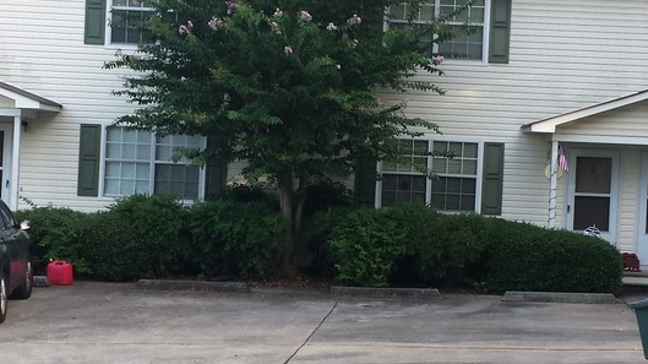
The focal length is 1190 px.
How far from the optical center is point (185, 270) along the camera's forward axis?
63.2ft

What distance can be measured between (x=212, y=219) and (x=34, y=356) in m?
6.31

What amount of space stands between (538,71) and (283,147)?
198 inches

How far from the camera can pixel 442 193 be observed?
67.2 ft

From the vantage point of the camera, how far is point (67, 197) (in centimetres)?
2065

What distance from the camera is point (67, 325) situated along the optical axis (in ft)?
47.9

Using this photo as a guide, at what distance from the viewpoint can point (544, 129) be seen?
19.1 metres

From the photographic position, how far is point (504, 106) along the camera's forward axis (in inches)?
799

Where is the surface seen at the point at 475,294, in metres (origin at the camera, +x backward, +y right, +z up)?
(-18.18, 2.34, -1.73)

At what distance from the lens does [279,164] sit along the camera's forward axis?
18236 millimetres

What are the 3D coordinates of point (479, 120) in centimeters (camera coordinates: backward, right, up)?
(-2031, 268, 105)

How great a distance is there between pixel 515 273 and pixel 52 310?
6.90 m

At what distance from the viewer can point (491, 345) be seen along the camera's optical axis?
13.3 metres

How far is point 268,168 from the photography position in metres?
18.1

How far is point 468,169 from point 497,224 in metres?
2.30

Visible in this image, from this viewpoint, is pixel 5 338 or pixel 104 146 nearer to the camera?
pixel 5 338

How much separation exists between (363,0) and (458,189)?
4.01 meters

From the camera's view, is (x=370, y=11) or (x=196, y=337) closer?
(x=196, y=337)

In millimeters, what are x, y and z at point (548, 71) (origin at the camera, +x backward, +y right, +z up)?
(-20264, 3852, 1894)

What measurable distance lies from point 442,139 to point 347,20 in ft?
10.6

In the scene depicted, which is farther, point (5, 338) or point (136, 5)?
point (136, 5)
